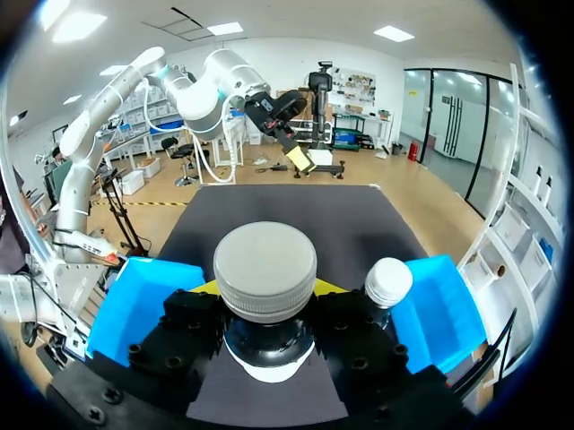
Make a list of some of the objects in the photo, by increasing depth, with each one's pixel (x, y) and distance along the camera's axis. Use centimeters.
black tripod: [320, 82], 192.7 cm
white storage bin: [132, 182], 209.4 cm
black office chair: [185, 151], 222.0 cm
white storage bin: [149, 171], 246.0 cm
red fire extinguisher: [413, 149], 324.2 cm

